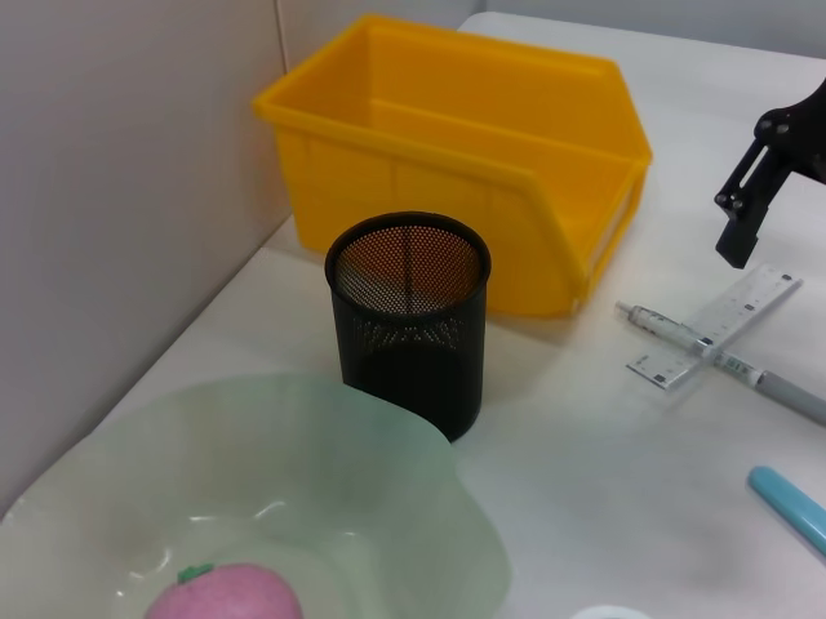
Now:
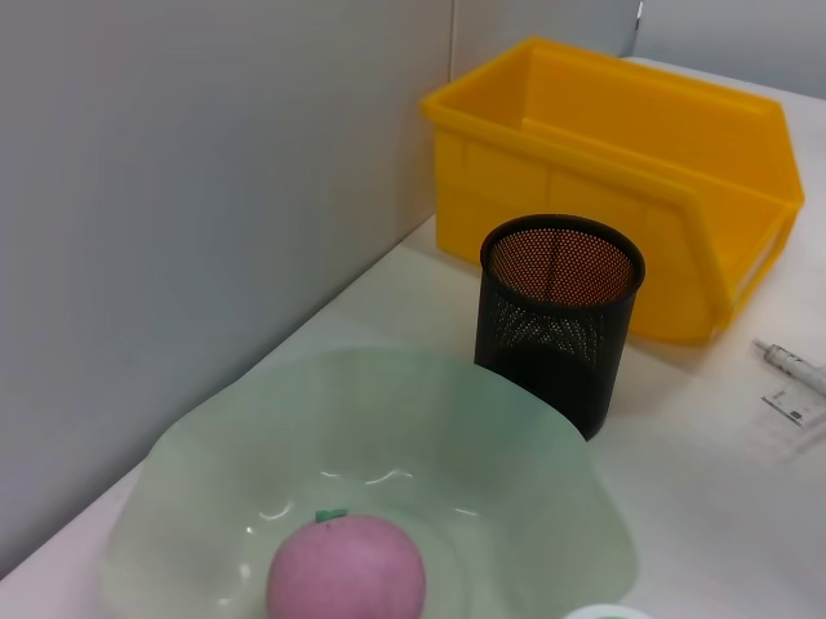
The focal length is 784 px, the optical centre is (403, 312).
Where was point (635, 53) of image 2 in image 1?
[488, 6]
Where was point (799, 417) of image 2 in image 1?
[663, 380]
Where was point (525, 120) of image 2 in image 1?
[373, 101]
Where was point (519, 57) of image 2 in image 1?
[355, 38]
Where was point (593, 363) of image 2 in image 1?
[453, 362]
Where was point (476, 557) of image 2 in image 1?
[360, 579]
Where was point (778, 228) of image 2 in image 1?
[628, 189]
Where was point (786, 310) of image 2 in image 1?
[647, 266]
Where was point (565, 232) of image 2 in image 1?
[414, 229]
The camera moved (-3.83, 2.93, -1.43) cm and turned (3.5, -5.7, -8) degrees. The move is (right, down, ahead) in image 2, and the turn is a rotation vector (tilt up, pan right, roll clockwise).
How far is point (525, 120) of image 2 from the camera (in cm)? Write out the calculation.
In image 1: (373, 101)
Lens distortion: small
Without the rotation = (373, 101) rotated by (-3.5, 5.7, 8) degrees = (477, 154)
Disparity in x = 477 − 525 = -48 px
Pixels from centre = 477 − 403 = 74 px
Depth = (focal length × move right − pixels from centre × move ahead) / disparity = (784 × (-3.83) − 74 × (-1.43)) / (-48) = (-3002.72 − (-105.82)) / (-48) = -2896.9 / (-48) = 60.4 cm
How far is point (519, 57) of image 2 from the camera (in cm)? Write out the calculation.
In image 1: (355, 38)
Lens distortion: small
Without the rotation = (355, 38) rotated by (-3.5, 5.7, 8) degrees = (468, 92)
Disparity in x = 468 − 519 = -51 px
Pixels from centre = 468 − 403 = 65 px
Depth = (focal length × move right − pixels from centre × move ahead) / disparity = (784 × (-3.83) − 65 × (-1.43)) / (-51) = (-3002.72 − (-92.95)) / (-51) = -2909.77 / (-51) = 57.1 cm
